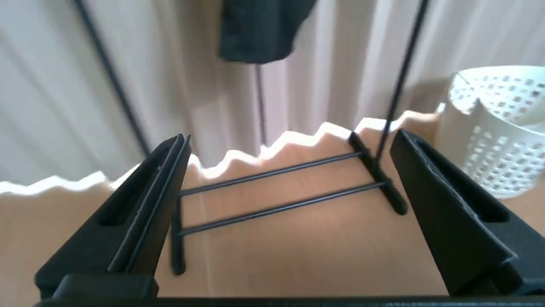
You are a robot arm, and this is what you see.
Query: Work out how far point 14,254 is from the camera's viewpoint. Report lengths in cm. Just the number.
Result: 93.9
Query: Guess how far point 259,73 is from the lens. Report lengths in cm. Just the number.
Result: 91.2
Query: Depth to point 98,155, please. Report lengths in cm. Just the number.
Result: 102.0
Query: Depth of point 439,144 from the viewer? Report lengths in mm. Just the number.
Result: 1006
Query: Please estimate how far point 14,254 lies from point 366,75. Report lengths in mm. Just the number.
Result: 1385
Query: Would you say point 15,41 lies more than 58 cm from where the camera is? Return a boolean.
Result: True
